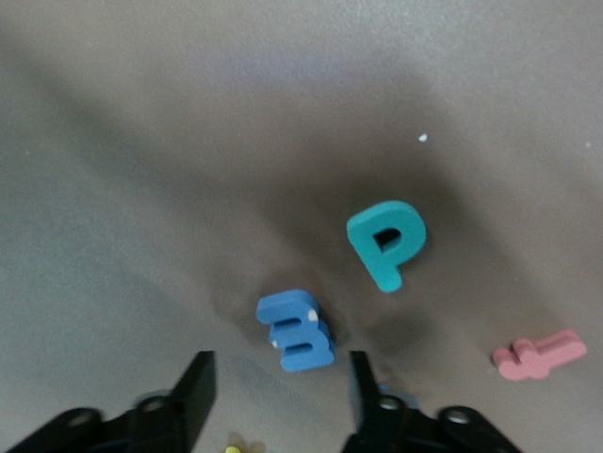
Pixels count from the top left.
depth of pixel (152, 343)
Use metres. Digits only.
0.169
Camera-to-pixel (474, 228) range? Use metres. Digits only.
0.132
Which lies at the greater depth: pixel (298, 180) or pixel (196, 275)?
pixel (196, 275)
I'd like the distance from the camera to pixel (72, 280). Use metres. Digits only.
0.157
